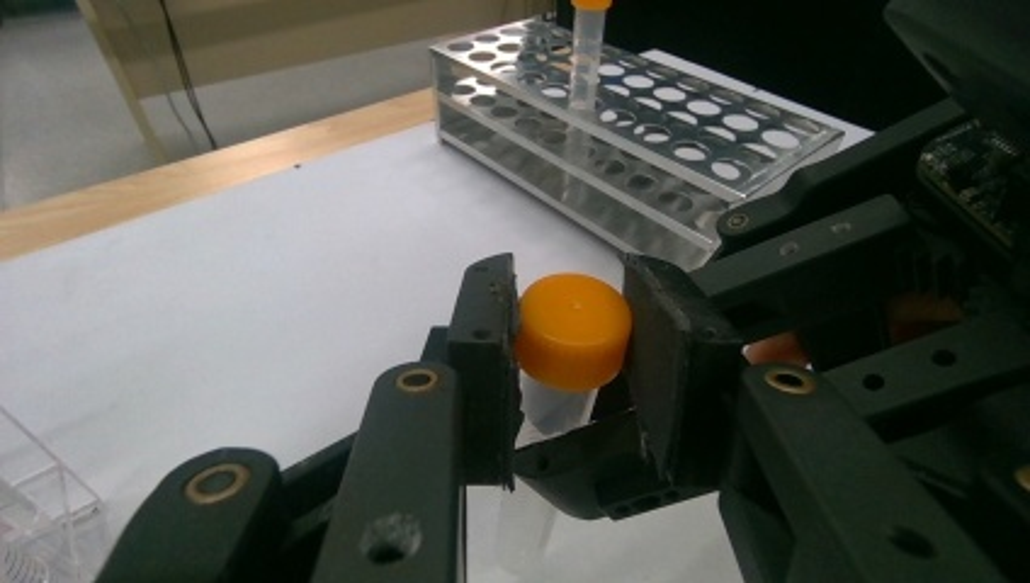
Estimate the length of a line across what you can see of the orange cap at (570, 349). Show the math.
Actual size ≈ 2.3 cm
Edges: (566, 390), (580, 276)
Size in the image = √((580 − 566)² + (390 − 276)²) = 115 px
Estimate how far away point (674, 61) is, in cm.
53.3
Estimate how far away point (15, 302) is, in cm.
27.9
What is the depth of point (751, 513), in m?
0.070
